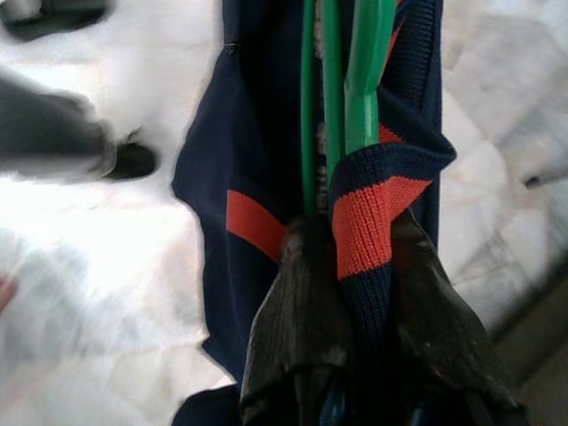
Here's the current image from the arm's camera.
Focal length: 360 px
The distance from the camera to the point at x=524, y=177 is 0.952 m.
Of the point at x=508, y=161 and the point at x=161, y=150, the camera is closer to the point at x=161, y=150.
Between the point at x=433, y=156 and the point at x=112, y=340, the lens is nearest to the point at x=433, y=156.
